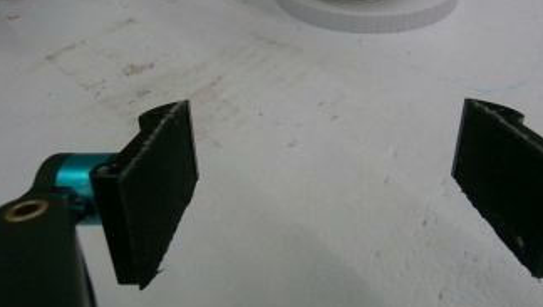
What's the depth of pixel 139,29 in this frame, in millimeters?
I'd estimate 302 mm.

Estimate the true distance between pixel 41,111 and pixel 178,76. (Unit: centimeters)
Best guess: 8.8 cm.

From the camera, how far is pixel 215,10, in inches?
The depth is 12.4 in.

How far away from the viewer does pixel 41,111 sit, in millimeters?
240 mm from the camera.

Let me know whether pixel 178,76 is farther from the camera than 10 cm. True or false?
true

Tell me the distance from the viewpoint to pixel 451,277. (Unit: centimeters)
Close to 14.6 cm.

